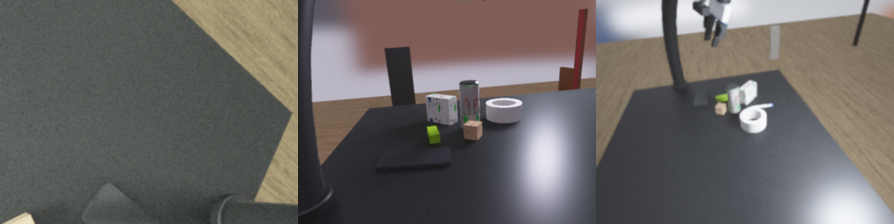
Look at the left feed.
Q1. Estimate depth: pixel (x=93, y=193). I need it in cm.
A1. 45.5

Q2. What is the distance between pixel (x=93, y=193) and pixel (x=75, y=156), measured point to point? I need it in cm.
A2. 6.3

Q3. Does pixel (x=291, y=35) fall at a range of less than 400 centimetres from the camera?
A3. yes

